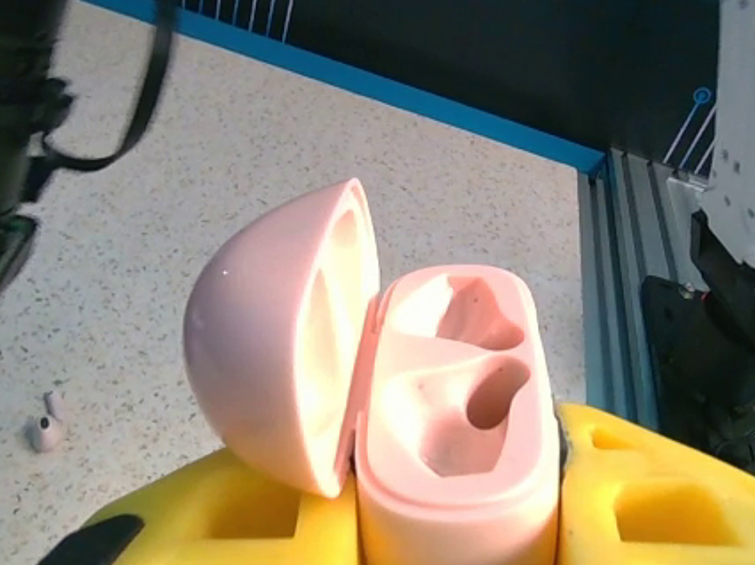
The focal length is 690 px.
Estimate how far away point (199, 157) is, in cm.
52.5
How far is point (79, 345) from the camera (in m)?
0.368
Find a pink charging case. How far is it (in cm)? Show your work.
Location: (462, 477)
Edge pixels: (245, 228), (553, 552)
Apparent span = sqrt((553 - 245)**2 + (552 - 228)**2) = 447 px
Physical span ~ 4.6 cm
Distance from the camera = focal length * physical span / apparent span = 690 * 4.6 / 447 = 7.1 cm
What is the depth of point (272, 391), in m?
0.064
